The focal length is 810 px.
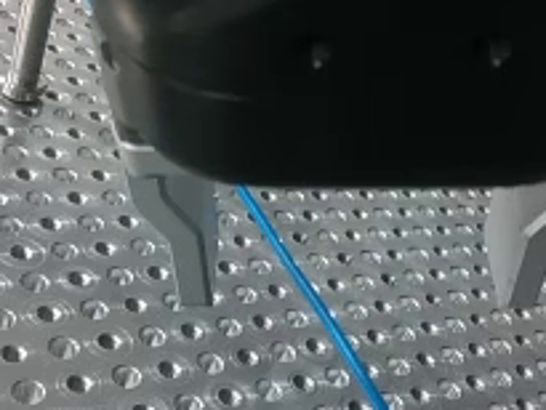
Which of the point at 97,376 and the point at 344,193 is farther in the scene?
the point at 344,193

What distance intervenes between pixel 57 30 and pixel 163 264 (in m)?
0.17

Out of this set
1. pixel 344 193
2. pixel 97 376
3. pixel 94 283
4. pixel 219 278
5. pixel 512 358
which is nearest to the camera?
pixel 97 376

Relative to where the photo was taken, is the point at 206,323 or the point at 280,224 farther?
the point at 280,224

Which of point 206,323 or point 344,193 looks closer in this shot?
point 206,323

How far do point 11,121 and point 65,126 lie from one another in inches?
0.82

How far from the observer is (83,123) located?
34.2 centimetres

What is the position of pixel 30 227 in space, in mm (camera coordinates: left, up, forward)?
(81, -8, 275)

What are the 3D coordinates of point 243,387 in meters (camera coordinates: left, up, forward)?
(0.009, -0.057, 0.249)

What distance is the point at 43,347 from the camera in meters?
0.23

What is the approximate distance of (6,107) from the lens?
0.33 m

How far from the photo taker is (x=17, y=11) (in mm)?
403

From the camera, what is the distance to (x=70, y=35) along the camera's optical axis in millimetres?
404

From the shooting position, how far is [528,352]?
0.32 meters

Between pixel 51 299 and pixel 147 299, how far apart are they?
0.03 metres

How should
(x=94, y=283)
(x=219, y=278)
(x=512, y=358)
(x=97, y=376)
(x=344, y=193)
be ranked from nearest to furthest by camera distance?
1. (x=97, y=376)
2. (x=94, y=283)
3. (x=219, y=278)
4. (x=512, y=358)
5. (x=344, y=193)

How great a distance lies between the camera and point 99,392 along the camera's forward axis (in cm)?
22.7

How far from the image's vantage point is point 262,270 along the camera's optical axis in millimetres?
302

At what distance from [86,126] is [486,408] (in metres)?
0.20

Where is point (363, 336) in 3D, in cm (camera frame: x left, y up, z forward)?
(-3.3, -4.8, 29.0)

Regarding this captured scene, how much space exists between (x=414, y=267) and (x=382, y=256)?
1.5 centimetres

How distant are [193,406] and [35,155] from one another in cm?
12.6

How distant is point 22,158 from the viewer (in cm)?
30.6
